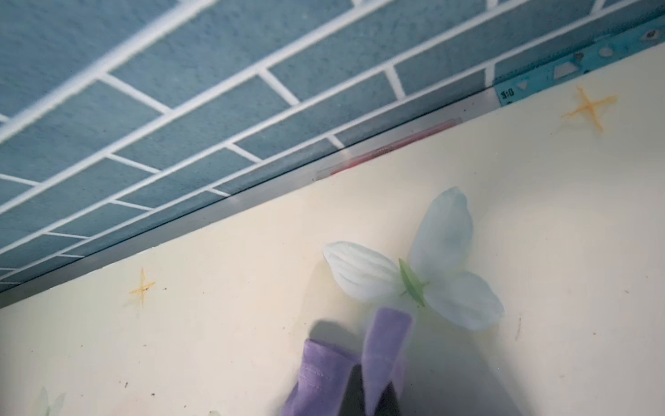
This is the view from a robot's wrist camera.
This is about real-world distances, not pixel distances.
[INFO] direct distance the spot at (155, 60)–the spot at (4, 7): 5 cm
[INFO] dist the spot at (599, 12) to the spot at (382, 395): 23 cm
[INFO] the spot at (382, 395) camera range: 8 cm
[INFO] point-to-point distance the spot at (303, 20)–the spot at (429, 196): 12 cm
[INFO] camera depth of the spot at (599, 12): 17 cm
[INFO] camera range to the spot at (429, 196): 20 cm
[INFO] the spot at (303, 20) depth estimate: 15 cm
